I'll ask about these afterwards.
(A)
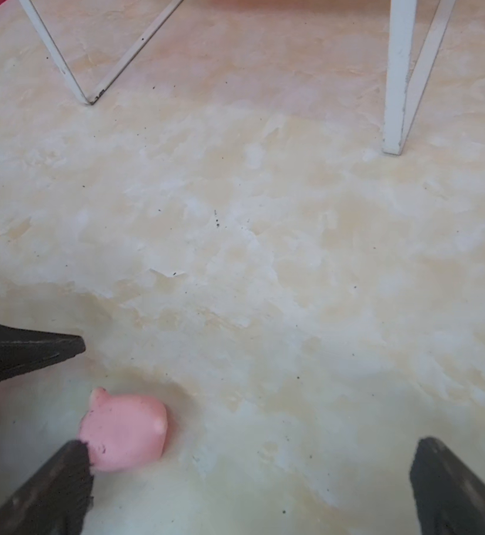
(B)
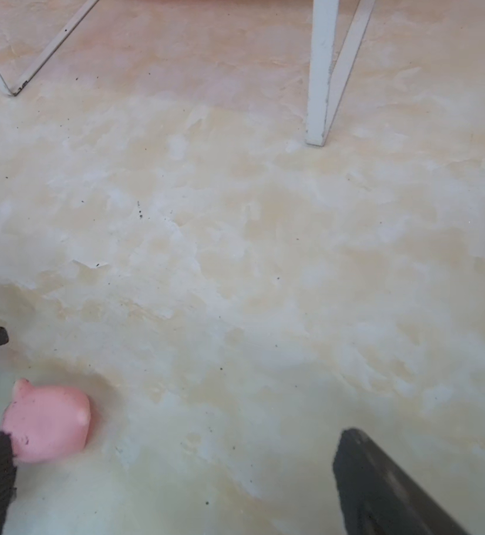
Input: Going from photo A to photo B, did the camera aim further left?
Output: No.
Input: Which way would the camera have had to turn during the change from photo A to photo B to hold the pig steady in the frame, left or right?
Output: Left.
